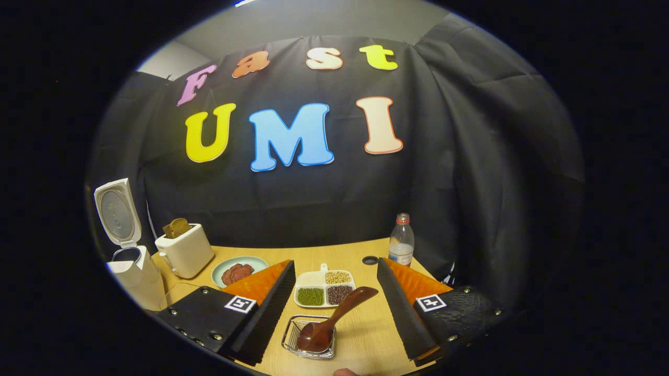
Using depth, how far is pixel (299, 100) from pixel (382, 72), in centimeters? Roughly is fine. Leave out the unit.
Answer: 45
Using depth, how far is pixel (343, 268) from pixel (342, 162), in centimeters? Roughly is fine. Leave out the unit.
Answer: 45
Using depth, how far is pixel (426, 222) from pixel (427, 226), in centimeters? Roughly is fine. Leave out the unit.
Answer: 2
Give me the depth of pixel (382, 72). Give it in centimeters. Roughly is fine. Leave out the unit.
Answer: 61
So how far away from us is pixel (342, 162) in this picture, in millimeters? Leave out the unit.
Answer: 661
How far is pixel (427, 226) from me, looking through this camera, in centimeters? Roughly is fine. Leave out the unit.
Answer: 64
